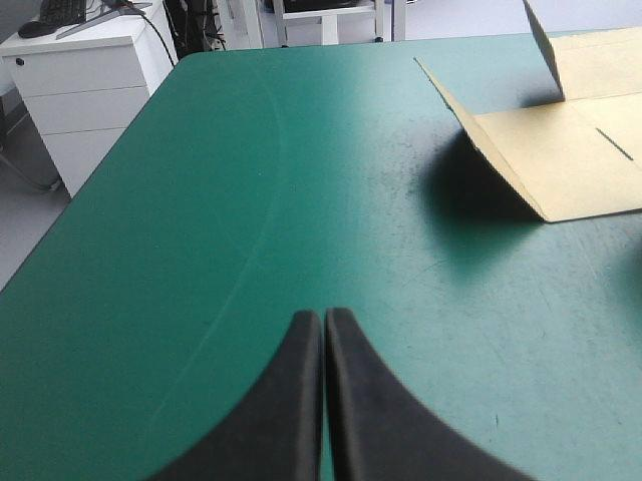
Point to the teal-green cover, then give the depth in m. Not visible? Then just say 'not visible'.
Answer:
<251, 200>, 0.45 m
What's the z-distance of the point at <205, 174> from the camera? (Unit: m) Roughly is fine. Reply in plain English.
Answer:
Around 0.49 m.
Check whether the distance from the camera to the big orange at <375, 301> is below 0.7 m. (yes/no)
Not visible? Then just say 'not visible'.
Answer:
not visible
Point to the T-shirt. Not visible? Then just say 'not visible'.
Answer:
not visible
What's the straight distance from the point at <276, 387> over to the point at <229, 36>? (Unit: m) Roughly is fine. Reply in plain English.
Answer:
Approximately 2.21 m.
